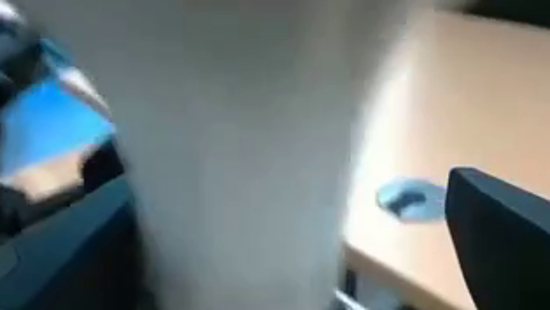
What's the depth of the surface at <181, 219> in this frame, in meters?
0.085 m
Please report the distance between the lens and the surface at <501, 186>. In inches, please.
3.8 in
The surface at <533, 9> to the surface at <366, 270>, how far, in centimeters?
84.6 cm
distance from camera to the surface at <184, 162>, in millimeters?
77 mm
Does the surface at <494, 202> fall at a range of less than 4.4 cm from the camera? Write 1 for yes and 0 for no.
0
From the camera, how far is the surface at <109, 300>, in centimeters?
8.5 cm
